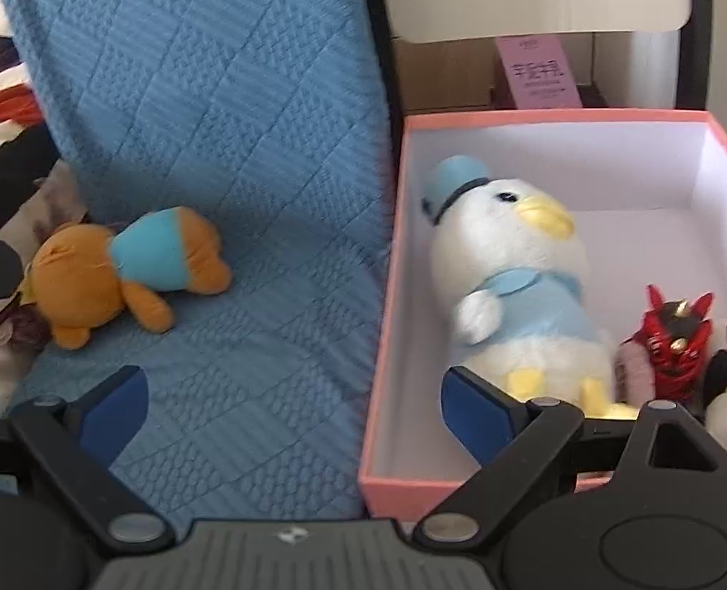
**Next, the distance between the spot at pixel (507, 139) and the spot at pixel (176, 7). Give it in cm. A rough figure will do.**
30 cm.

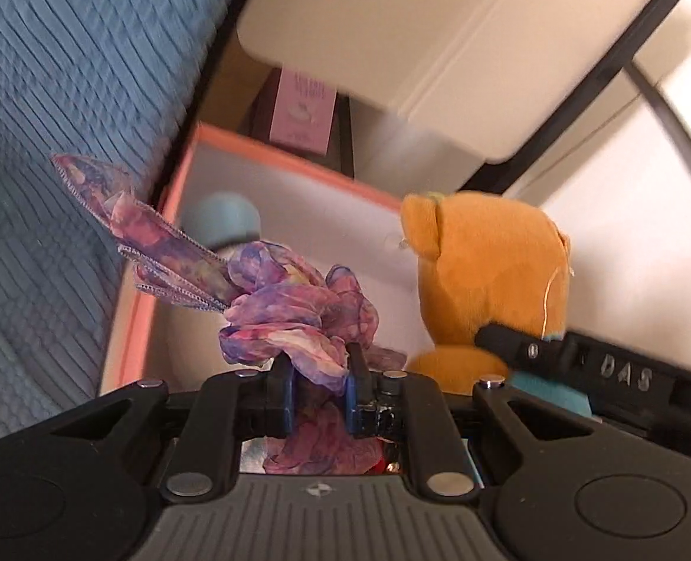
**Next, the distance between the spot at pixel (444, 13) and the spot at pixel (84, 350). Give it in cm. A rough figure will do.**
42 cm.

